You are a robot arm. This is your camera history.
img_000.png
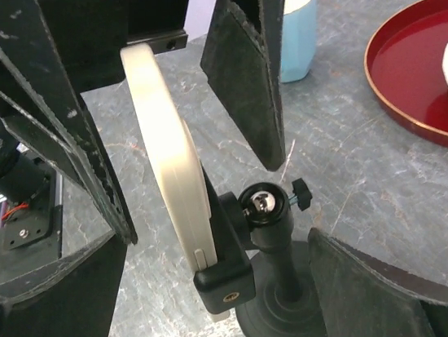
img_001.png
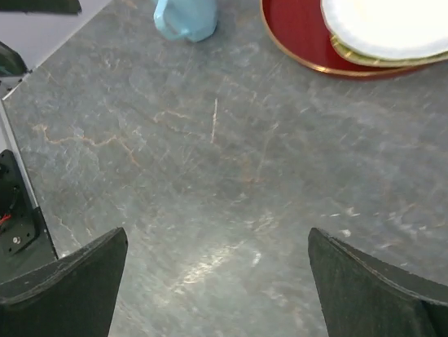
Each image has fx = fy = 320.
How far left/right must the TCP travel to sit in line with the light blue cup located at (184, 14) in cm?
left 4.7

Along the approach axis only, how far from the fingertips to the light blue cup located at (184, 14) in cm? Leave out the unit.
39.0

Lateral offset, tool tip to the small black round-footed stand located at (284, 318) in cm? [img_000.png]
right 5.7

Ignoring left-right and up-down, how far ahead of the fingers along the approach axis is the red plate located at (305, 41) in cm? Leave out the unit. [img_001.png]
35.6

